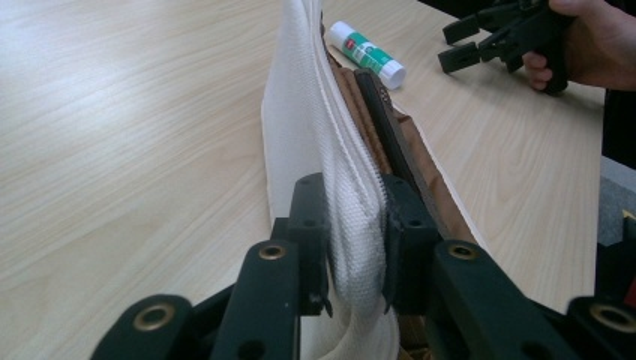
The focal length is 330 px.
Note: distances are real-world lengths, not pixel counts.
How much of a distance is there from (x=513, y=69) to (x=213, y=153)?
34.5 cm

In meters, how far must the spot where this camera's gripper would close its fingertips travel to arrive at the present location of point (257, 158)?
0.138

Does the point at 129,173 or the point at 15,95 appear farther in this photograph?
the point at 15,95

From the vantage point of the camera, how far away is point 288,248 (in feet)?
0.238

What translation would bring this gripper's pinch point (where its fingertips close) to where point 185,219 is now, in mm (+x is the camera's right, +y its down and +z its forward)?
(-90, 16, 83)

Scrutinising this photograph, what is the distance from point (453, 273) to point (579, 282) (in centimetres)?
22.0

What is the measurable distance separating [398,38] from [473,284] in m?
0.408

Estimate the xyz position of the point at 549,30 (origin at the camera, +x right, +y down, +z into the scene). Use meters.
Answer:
(0.227, -0.146, 0.316)

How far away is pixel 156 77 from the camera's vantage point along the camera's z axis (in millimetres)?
277

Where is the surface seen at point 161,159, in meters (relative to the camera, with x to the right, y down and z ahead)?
(-0.108, -0.014, 0.222)

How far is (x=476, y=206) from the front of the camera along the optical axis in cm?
24.5

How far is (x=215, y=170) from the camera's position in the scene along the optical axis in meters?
0.224

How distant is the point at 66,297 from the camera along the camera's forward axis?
15.8 cm

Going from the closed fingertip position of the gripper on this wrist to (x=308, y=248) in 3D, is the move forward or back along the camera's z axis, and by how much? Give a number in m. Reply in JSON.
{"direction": "back", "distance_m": 0.036}

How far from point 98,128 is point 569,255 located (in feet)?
1.140

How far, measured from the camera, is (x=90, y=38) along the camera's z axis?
11.68 inches

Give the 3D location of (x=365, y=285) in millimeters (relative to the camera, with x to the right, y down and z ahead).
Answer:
(12, 27, 83)

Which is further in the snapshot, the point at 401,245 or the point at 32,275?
the point at 32,275

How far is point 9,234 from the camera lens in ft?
0.566

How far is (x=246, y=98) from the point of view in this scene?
0.280 meters

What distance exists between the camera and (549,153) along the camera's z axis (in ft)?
1.007

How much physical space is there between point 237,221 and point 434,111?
0.724 feet

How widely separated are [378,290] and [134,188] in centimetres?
17.9

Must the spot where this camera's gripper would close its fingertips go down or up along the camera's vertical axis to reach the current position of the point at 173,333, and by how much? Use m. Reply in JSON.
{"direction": "down", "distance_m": 0.017}

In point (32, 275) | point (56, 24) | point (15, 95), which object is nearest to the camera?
point (32, 275)

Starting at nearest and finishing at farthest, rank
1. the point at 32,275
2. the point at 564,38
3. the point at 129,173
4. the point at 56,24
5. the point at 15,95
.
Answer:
the point at 32,275
the point at 129,173
the point at 15,95
the point at 56,24
the point at 564,38

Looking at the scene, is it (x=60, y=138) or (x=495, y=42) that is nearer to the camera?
(x=60, y=138)
